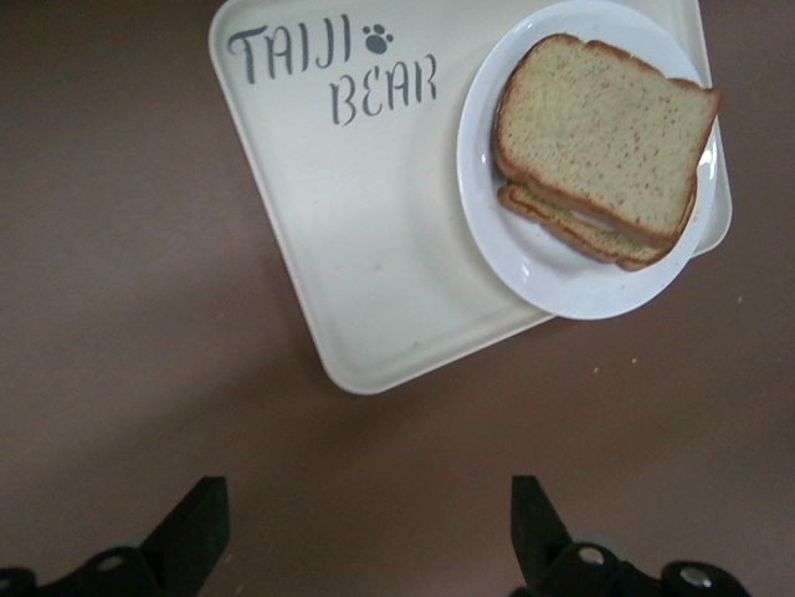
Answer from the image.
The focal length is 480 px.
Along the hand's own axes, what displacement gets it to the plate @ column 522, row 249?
9.8 centimetres right, 8.5 centimetres up, 19.4 centimetres forward
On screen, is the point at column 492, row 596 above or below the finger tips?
below
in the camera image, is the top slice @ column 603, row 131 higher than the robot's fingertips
yes
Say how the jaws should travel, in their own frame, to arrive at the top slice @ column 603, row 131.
14.2 centimetres right, 16.2 centimetres up, 16.4 centimetres forward
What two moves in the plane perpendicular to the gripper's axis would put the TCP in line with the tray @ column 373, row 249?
1.0 centimetres left, 8.5 centimetres up
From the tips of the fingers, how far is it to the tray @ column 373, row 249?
19.9 centimetres
